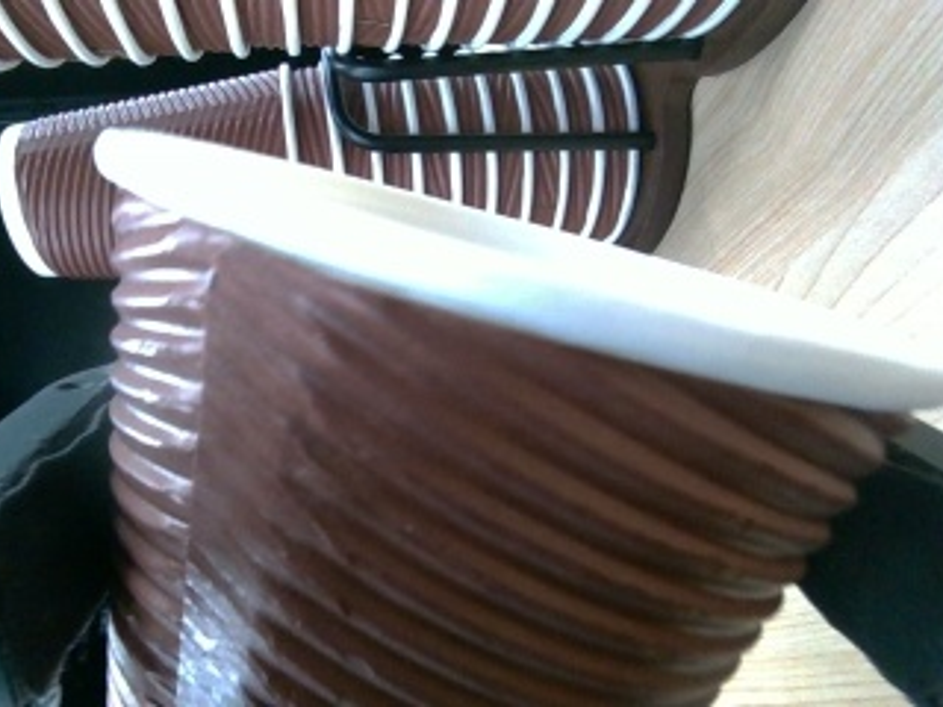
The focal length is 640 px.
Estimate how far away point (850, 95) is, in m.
0.162
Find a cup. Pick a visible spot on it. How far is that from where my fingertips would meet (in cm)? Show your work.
Where the fingertips would meet: at (438, 390), depth ≈ 11.2 cm
Cup: at (472, 499), depth ≈ 5.3 cm
Ahead = object depth - fingertip depth = 5.3 - 11.2 = -5.9 cm
Right of the fingertips ≈ -0.2 cm
Down from the fingertips ≈ 0.6 cm
Total distance = √(ahead² + right² + down²) = √((-5.9)² + (-0.2)² + 0.6²) = 5.9 cm
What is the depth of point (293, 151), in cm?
22.7
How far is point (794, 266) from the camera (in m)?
0.186
